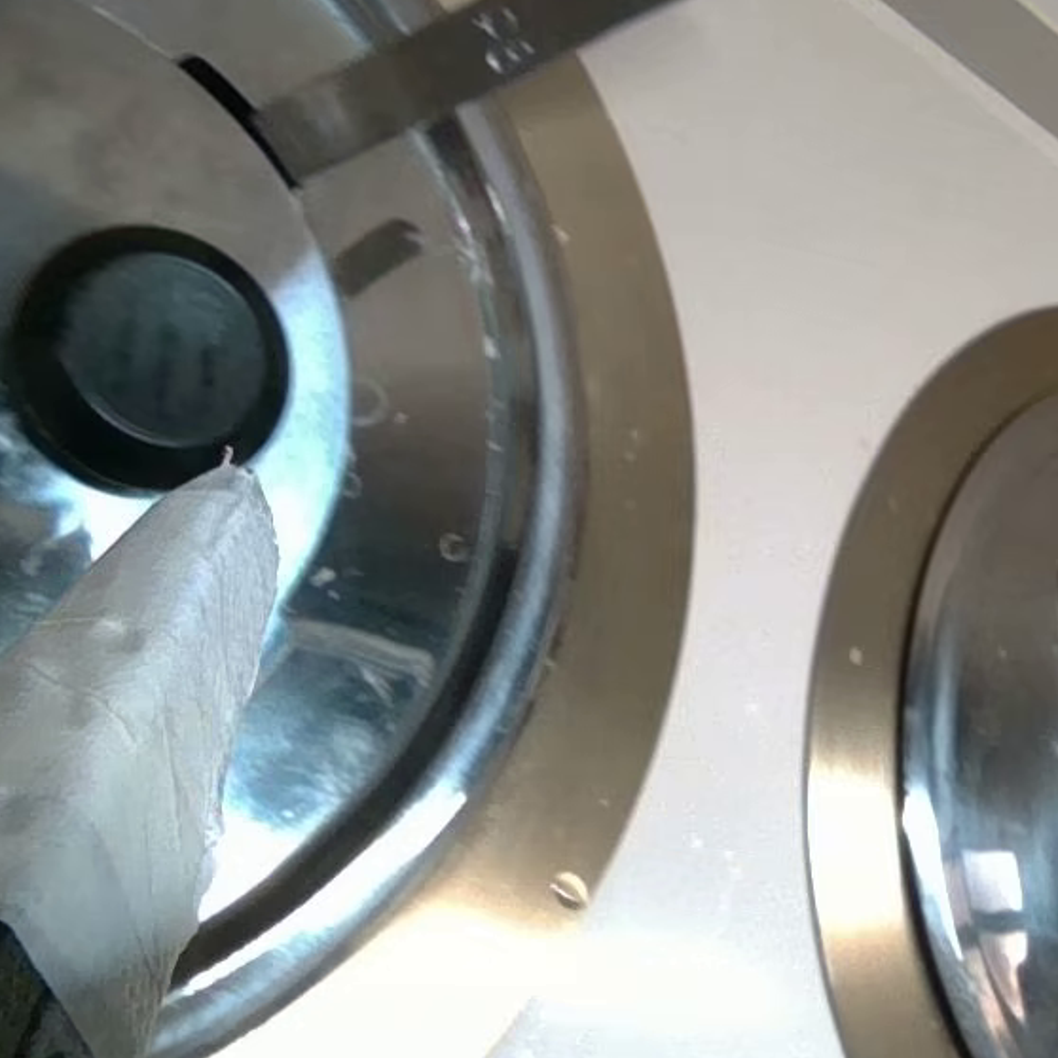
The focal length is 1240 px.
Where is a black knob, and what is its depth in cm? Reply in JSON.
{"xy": [148, 357], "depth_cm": 21.2}
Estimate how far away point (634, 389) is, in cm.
28.6
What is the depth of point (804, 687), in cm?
31.1
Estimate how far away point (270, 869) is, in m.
0.22
